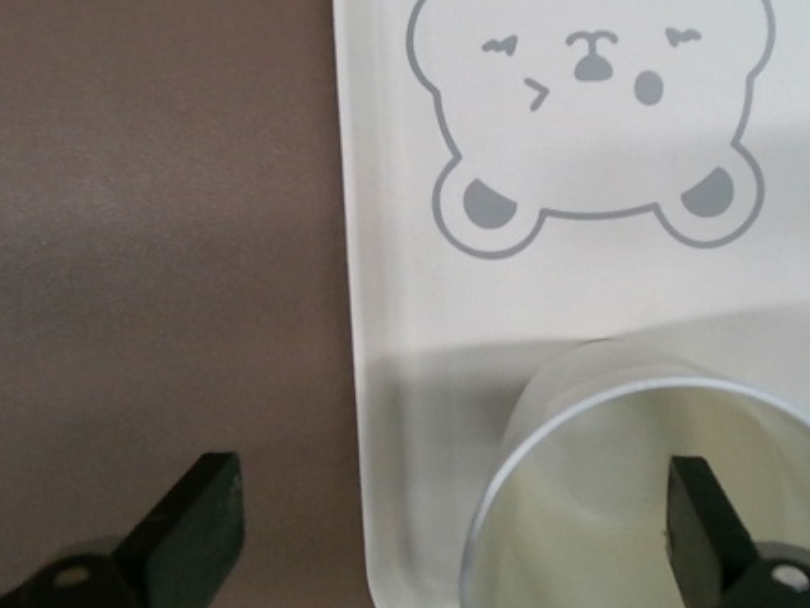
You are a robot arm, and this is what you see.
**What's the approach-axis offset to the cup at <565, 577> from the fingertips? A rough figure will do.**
2 cm

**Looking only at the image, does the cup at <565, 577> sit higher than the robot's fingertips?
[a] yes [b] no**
[b] no

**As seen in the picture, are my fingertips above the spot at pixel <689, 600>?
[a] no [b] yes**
[b] yes

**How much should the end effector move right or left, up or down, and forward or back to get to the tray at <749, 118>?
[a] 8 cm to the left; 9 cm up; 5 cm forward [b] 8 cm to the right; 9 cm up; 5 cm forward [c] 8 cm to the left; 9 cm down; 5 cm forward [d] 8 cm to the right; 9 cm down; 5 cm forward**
[b] 8 cm to the right; 9 cm up; 5 cm forward

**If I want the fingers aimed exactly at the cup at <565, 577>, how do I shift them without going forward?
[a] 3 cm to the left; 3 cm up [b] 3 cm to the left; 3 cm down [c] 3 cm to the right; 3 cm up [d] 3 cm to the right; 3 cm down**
[d] 3 cm to the right; 3 cm down

